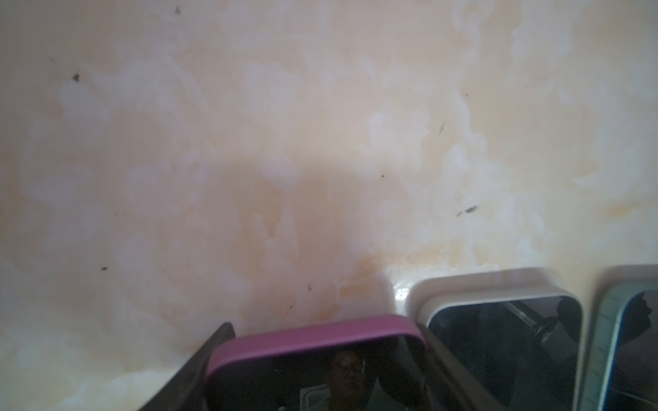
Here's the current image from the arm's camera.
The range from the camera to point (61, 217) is 0.096 m.
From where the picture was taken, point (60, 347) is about 0.103 m away.
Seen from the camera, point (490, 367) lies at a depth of 0.105 m.
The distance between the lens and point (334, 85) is 0.095 m.
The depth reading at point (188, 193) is 0.097 m.
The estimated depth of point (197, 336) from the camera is 0.105 m.
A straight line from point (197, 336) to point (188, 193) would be 0.061 m long.
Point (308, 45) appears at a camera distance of 0.093 m.
